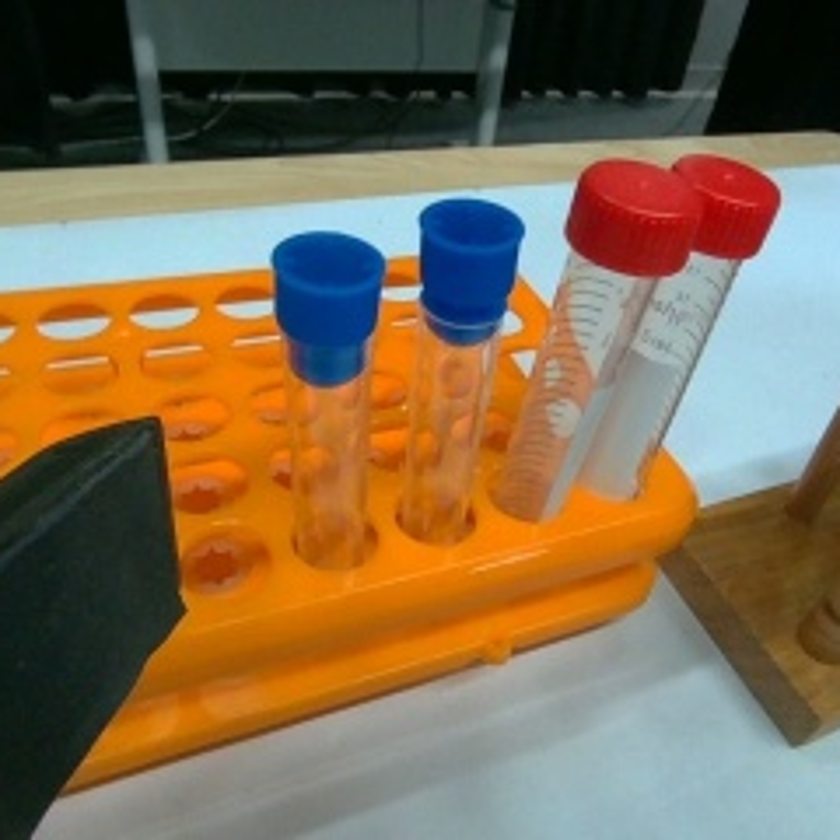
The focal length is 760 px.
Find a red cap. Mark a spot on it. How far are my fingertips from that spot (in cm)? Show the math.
Where the fingertips would meet: pixel (542, 465), depth ≈ 11.2 cm
Red cap: pixel (635, 204), depth ≈ 11.6 cm
Ahead = object depth - fingertip depth = 11.6 - 11.2 = 0.4 cm
Right of the fingertips ≈ 1.5 cm
Down from the fingertips ≈ -4.0 cm
Distance = √(ahead² + right² + down²) = √(0.4² + 1.5² + (-4.0)²) = 4.3 cm
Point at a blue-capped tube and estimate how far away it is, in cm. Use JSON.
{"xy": [327, 264], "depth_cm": 11.0}
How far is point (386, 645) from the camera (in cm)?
16.8
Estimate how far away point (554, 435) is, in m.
0.152
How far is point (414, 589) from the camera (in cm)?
15.4
